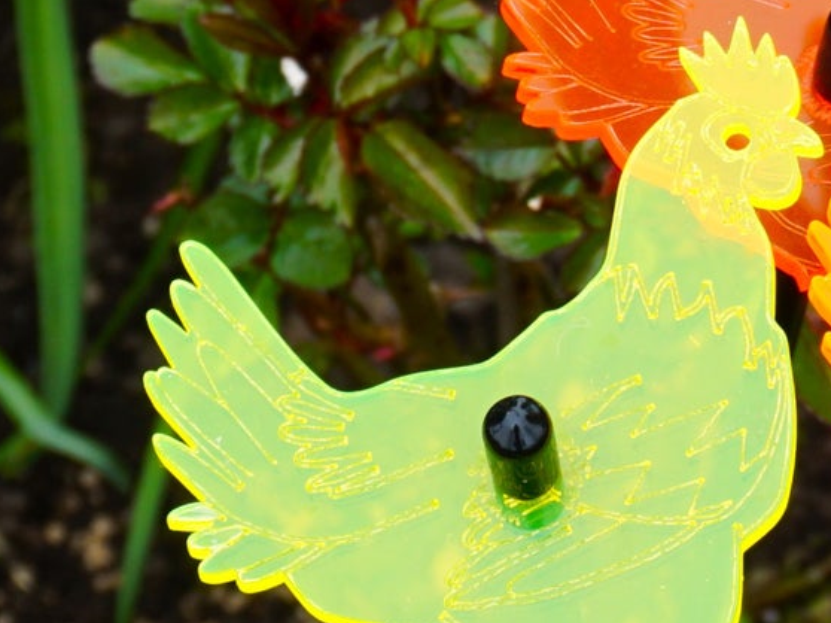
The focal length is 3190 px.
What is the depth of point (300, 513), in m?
0.48
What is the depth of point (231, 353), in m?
0.49
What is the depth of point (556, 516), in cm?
47.7
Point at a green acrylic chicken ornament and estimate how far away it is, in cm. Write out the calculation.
Pixel: (539, 462)
Edge pixels: (313, 611), (816, 146)
Span in the image = √((816 - 313)² + (611 - 146)²) = 685 px
Actual span ≈ 10.3 cm
Distance = focal length · actual span / span in the image = 3190 · 10.3 / 685 = 48.0 cm
